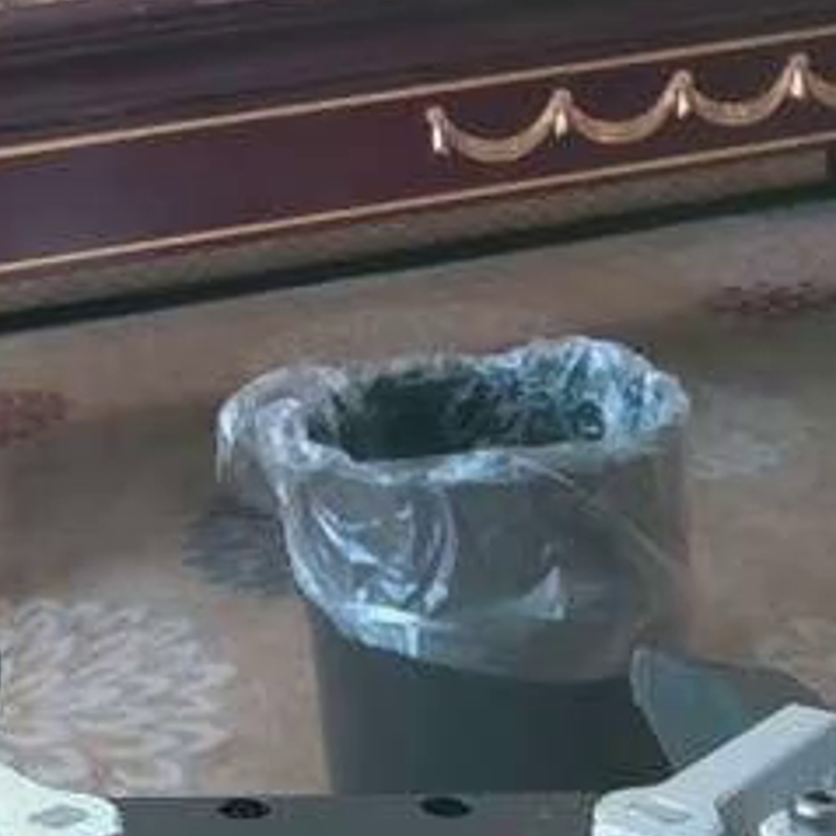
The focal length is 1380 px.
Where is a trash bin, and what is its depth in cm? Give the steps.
Position in the image: (466, 522)
Endpoints: (288, 563), (687, 563)
Apparent size = 687 - 288 = 399 px
Real size: about 20.6 cm
Depth = focal length * real size / apparent size = 1380 * 20.6 / 399 = 71.2 cm
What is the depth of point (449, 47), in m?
1.13
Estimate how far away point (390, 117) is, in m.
1.14
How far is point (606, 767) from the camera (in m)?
0.70
